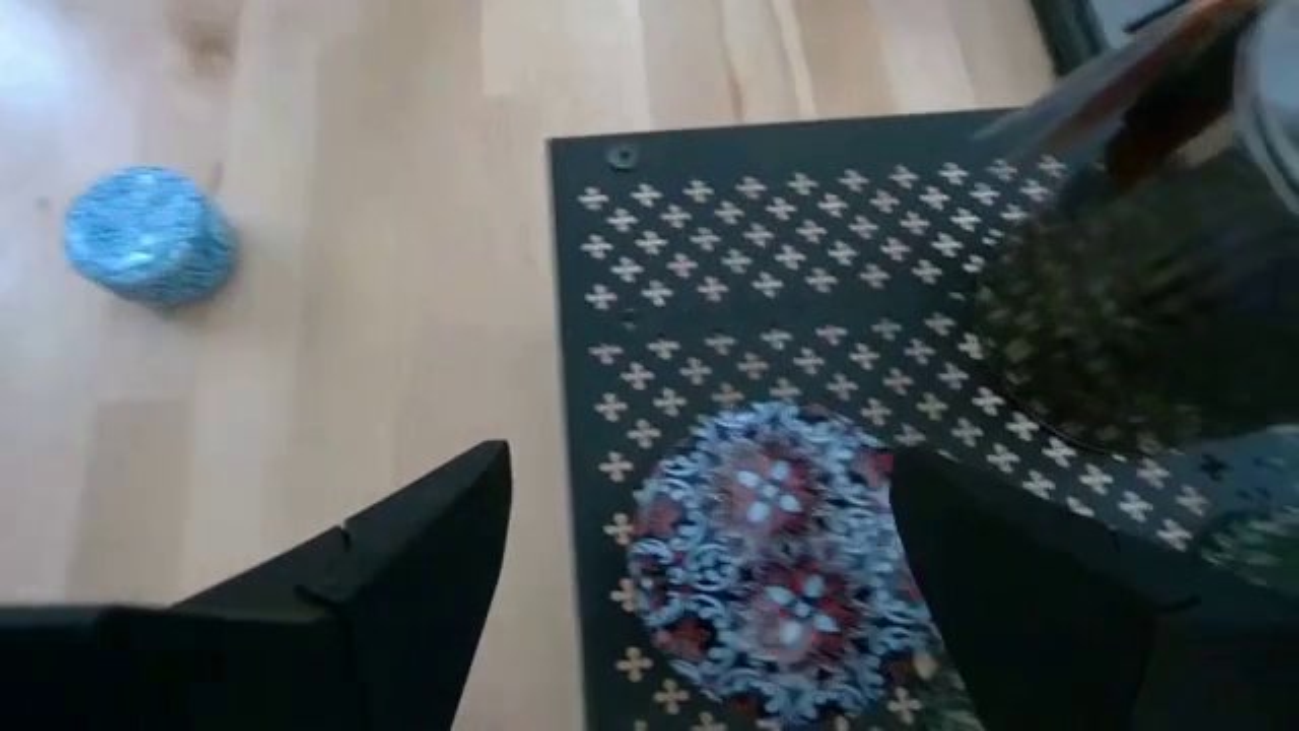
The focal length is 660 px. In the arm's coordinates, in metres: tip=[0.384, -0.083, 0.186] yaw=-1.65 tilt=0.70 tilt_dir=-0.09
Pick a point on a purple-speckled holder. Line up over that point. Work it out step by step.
Purple-speckled holder: at (782, 559)
Spot straight below the gripper: (697, 496)
Offset right in the image: about 0.017 m
Offset up in the image: about -0.013 m
Image right, in the arm's axes = (cos(yaw), sin(yaw)) = (cos(-1.65), sin(-1.65)) = (-0.079, -0.997)
Image up, in the arm's axes = (-sin(yaw), cos(yaw)) = (0.997, -0.079)
Move = offset right * image right + offset up * image up = 0.017 * (-0.079, -0.997) + (-0.013) * (0.997, -0.079) = (-0.014, -0.016) m
Goal = tip + move = (0.384, -0.083) + (-0.014, -0.016) = (0.370, -0.099) m
Length of the move = sqrt((-0.014)^2 + (-0.016)^2) = 0.021 m
Lined up before moving (within 0.02 m)? 0.021 >= 0.02, so no
